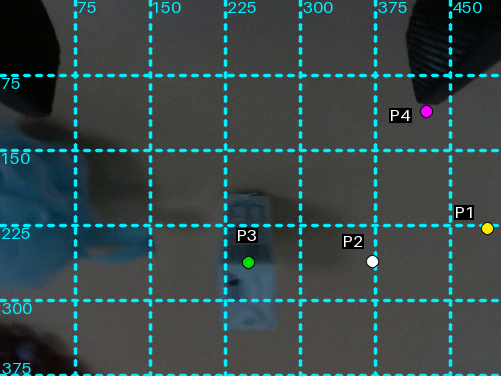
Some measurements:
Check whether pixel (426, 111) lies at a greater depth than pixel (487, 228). Nope.
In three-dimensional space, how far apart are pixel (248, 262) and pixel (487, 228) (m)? 0.240 m.
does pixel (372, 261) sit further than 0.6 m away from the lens Nope.
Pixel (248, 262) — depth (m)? 0.338 m.
